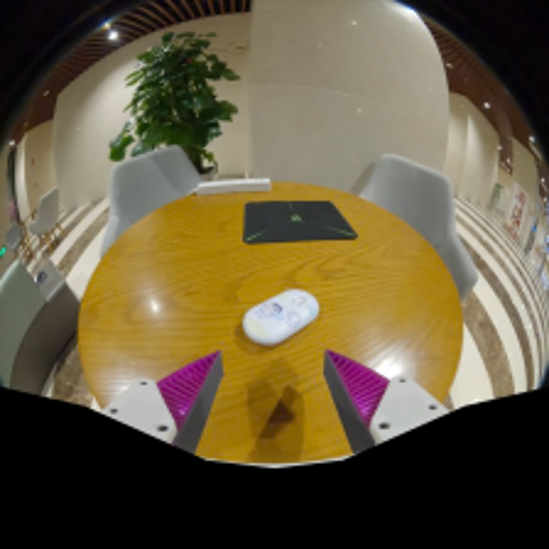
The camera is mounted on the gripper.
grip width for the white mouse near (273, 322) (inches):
2
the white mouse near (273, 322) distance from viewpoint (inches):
10
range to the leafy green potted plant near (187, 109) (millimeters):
1068
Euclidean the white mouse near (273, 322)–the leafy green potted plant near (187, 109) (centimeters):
159
